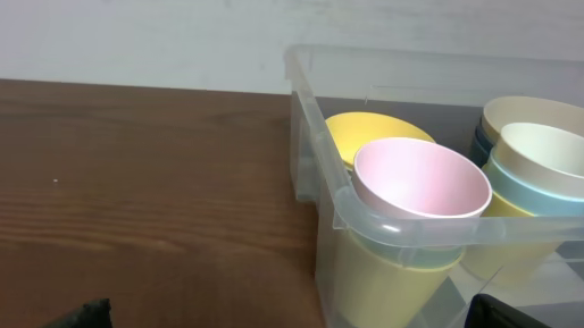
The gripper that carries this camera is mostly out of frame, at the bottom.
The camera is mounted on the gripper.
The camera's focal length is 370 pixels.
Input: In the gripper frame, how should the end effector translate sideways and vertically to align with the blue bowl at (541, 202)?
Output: Right by 17.5 centimetres / down by 4.7 centimetres
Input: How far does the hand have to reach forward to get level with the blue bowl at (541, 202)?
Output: 14.7 centimetres
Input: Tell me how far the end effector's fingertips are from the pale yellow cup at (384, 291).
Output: 13.9 centimetres
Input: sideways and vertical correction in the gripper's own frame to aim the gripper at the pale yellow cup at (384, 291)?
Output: Right by 6.1 centimetres / down by 7.9 centimetres
